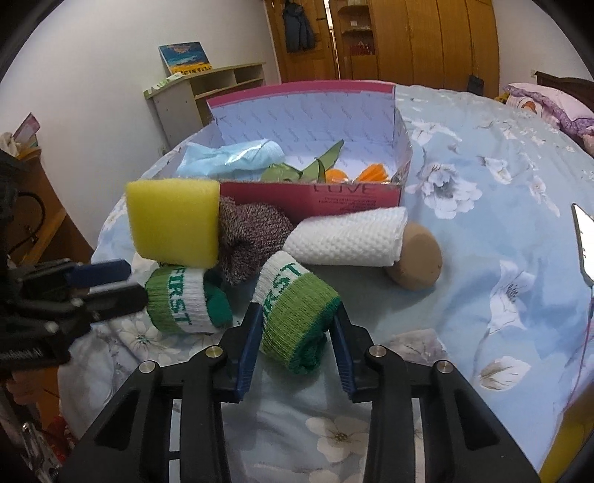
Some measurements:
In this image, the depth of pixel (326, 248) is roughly 13.8 cm.
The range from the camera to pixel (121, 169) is 107.7 cm.
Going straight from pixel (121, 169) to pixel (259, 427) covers 159.6 cm.
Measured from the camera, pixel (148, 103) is 108.2 cm away.
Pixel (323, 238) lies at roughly 14.3 cm from the camera.
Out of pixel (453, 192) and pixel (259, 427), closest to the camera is pixel (259, 427).
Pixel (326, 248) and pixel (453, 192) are 15.9 cm apart.
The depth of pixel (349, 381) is 7.0 cm.
